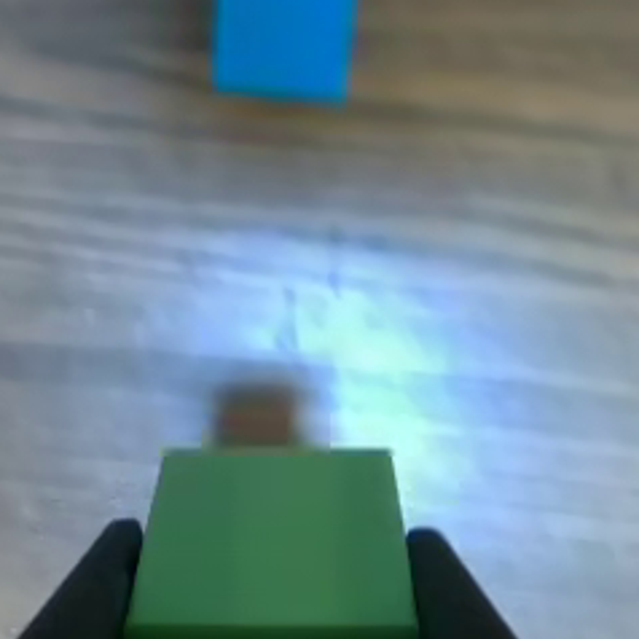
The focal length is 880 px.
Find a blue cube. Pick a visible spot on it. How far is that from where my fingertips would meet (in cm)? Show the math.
Where the fingertips would meet: at (285, 575), depth ≈ 9.9 cm
Blue cube: at (283, 22), depth ≈ 17.2 cm
Ahead = object depth - fingertip depth = 17.2 - 9.9 = 7.3 cm
Right of the fingertips ≈ 0.0 cm
Down from the fingertips ≈ -8.6 cm
Straight-line distance = √(ahead² + right² + down²) = √(7.3² + 0.0² + (-8.6)²) = 11.3 cm
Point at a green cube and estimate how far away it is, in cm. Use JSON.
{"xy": [267, 543], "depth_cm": 8.6}
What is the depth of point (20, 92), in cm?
20.9
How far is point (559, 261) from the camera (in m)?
0.208
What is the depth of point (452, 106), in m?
0.202
